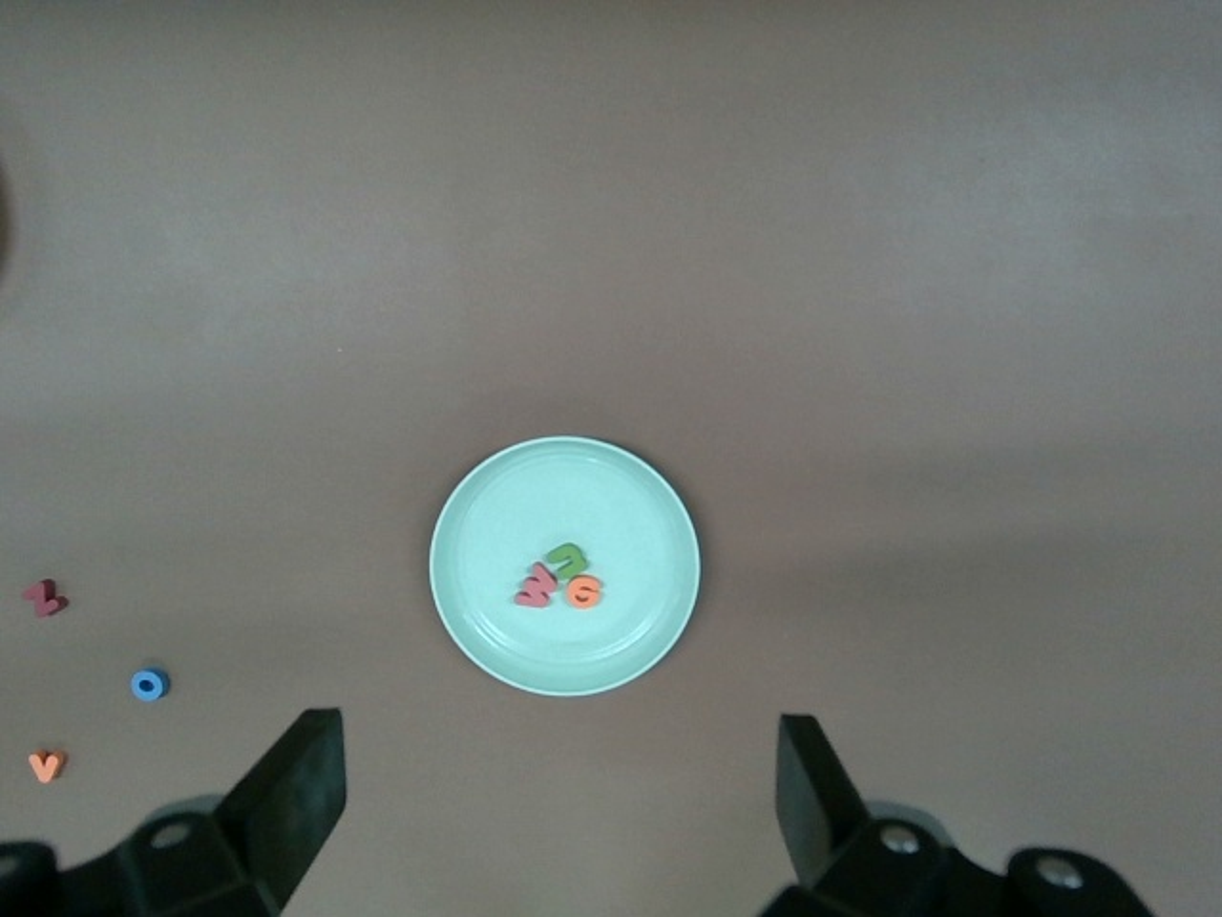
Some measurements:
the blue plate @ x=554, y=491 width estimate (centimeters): 19.7
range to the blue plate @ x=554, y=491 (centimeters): 55.1
